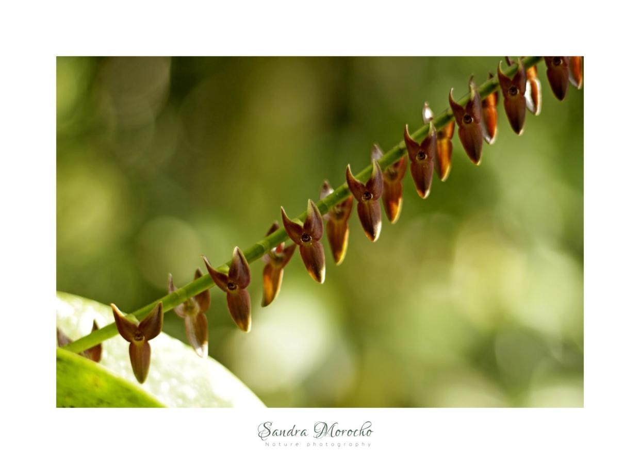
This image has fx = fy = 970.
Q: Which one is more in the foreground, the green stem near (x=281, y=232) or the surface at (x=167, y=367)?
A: green stem near (x=281, y=232)
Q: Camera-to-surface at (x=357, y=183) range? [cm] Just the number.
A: 10.6
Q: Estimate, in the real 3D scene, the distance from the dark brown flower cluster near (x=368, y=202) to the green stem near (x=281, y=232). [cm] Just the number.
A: 1.0
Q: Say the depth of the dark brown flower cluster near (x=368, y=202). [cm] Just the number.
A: 10.8
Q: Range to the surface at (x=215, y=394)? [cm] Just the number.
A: 14.0
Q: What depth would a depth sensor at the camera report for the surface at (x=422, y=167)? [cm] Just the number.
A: 11.0
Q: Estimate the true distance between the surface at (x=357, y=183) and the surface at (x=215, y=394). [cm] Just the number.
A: 4.8
